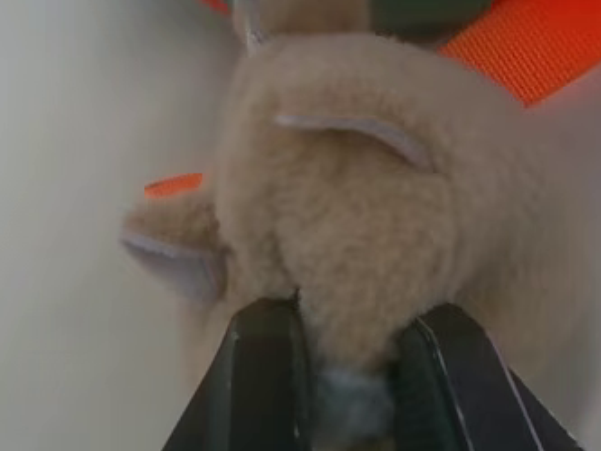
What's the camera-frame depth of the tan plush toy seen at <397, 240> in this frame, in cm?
About 8.3 cm.
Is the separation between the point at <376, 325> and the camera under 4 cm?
No.
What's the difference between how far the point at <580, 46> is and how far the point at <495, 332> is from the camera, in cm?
About 5.2 cm.
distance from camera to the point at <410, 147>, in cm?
About 8.7 cm.
